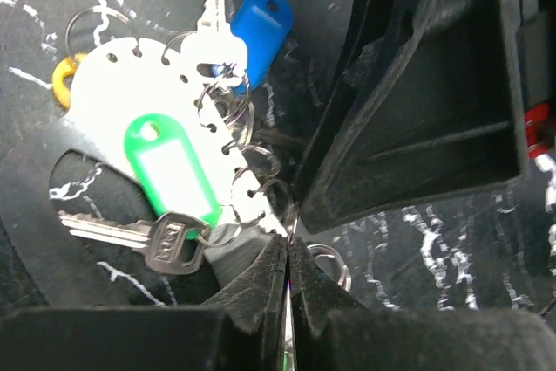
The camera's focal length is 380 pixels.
Q: What's the actual width across the green-tagged key located at (159,150)? Roughly is fine.
A: ~2 cm
Q: What is the longest measurement of the green-tagged key located at (159,150)? Roughly is fine.
A: ~4 cm
Q: What's the camera's distance to the green-tagged key located at (159,150)? Roughly is fine.
A: ~13 cm
Q: How distant is the plain silver key located at (154,238) from the blue-tagged key located at (262,19)? Roughly is fine.
A: ~10 cm
